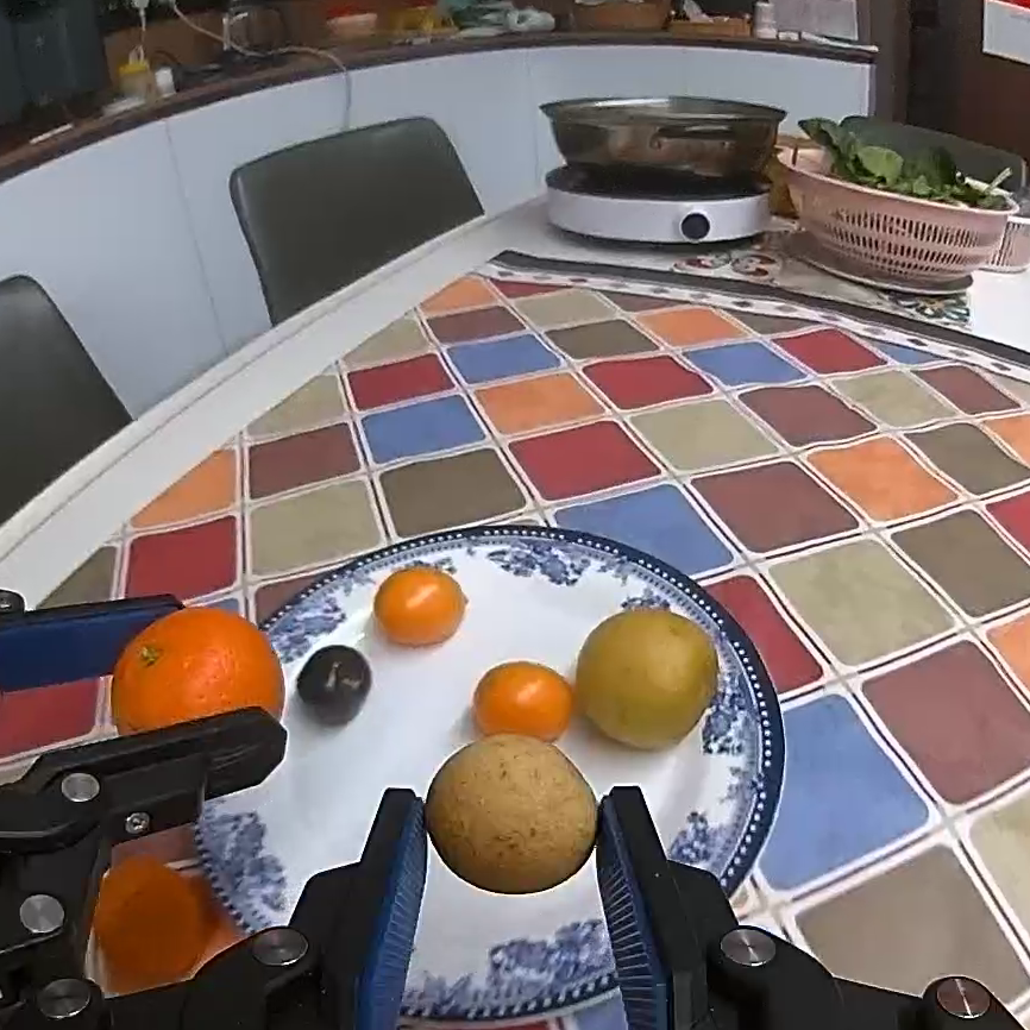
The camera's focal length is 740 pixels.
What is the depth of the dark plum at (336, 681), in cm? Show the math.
Physical span: about 3.1 cm
Opposite edges: (310, 716), (359, 651)
Span in pixels = sqrt((359 - 310)^2 + (716 - 651)^2) = 81 px
Distance = focal length * physical span / span in pixels = 740 * 3.1 / 81 = 28.3 cm
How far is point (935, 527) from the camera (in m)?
0.333
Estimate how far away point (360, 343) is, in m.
0.544
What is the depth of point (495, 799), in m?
0.114
